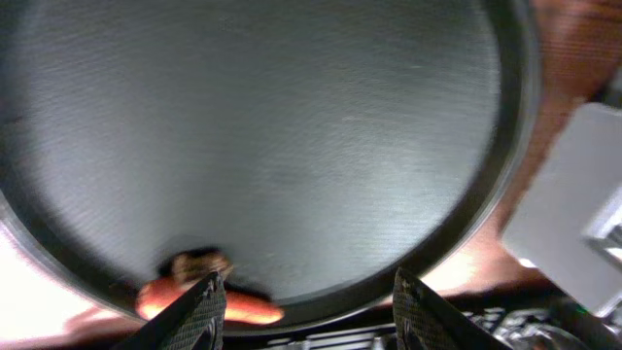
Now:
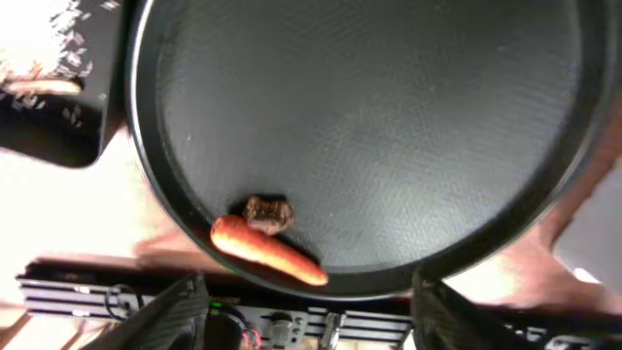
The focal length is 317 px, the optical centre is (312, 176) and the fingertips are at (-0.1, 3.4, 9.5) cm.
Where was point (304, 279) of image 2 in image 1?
[256, 321]
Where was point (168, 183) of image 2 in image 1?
[74, 263]
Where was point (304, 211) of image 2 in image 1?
[240, 257]
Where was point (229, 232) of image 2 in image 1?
[158, 300]
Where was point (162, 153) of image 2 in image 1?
[53, 236]
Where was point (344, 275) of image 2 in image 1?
[300, 303]
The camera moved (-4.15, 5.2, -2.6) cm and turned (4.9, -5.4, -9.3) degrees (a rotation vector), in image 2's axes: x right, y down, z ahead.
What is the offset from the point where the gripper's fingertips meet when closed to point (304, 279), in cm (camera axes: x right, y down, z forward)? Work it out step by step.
In image 1: (256, 321)
Lens distortion: small
Without the rotation = (256, 321) rotated by (-4.9, 5.4, 9.3) degrees = (259, 343)
Shift in y = 343 − 279 = 64 px
Pixels from centre = 343 − 176 = 167 px
Depth = (focal length × move down − pixels from centre × move ahead) ÷ shift = (317 × 5.2 − 167 × (-2.6)) ÷ 64 = (1648.4 − (-434.2)) ÷ 64 = 2082.6 ÷ 64 = 32.5 cm
Right of the camera = (x − centre x) × depth ÷ focal length = (304 − 312) × 32.5 ÷ 317 = -0.8 cm
Down from the camera = (y − centre y) × depth ÷ focal length = (279 − 176) × 32.5 ÷ 317 = 10.6 cm
From the fingertips = (right, down, depth) − fingertips = (-0.8, 10.6, 32.5) − (-0.1, 3.4, 9.5) = (-0.7, 7.2, 23.0) cm
Between the fingers? no
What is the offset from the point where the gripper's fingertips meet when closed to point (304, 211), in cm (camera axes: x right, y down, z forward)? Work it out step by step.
In image 1: (240, 257)
Lens distortion: small
Without the rotation = (240, 257) rotated by (-4.9, 5.4, 9.3) degrees = (255, 274)
Shift in y = 274 − 211 = 63 px
Pixels from centre = 274 − 176 = 98 px
Depth = (focal length × move down − pixels from centre × move ahead) ÷ shift = (317 × 5.2 − 98 × (-2.6)) ÷ 63 = (1648.4 − (-254.8)) ÷ 63 = 1903.2 ÷ 63 = 30.2 cm
Right of the camera = (x − centre x) × depth ÷ focal length = (304 − 312) × 30.2 ÷ 317 = -0.8 cm
Down from the camera = (y − centre y) × depth ÷ focal length = (211 − 176) × 30.2 ÷ 317 = 3.3 cm
From the fingertips = (right, down, depth) − fingertips = (-0.8, 3.3, 30.2) − (-0.1, 3.4, 9.5) = (-0.7, -0.1, 20.7) cm
Between the fingers? no
